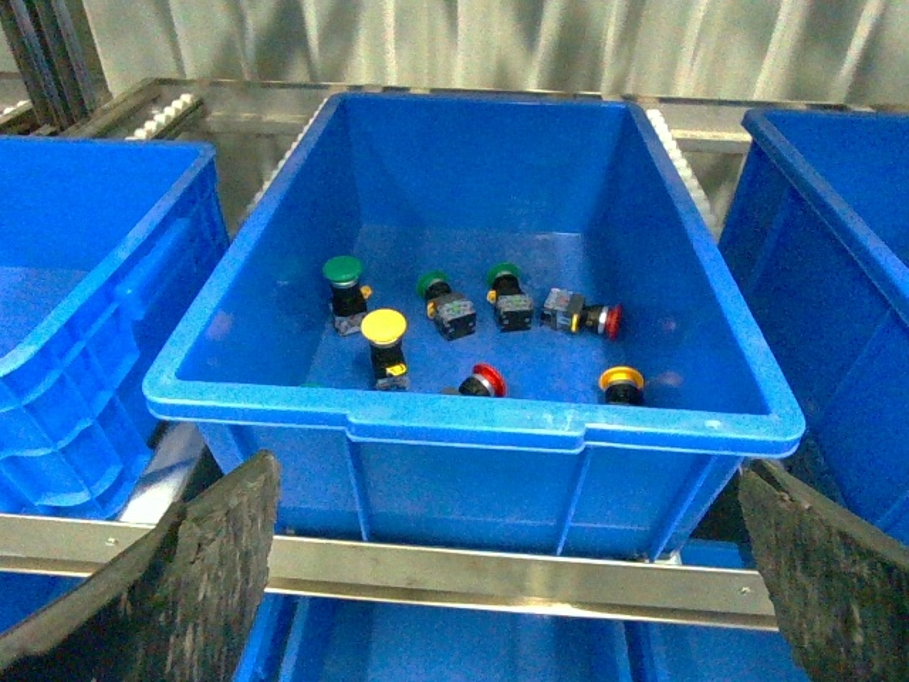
Relative to the jaws, the side-to-side position of the yellow button at column 382, row 327 is 7.4 cm to the left.
Counting only the direction the gripper points, the yellow button at column 382, row 327 is ahead of the jaw tips by 37.8 cm.
The gap between the jaw tips and the red button at column 487, row 374 is about 40.4 cm.
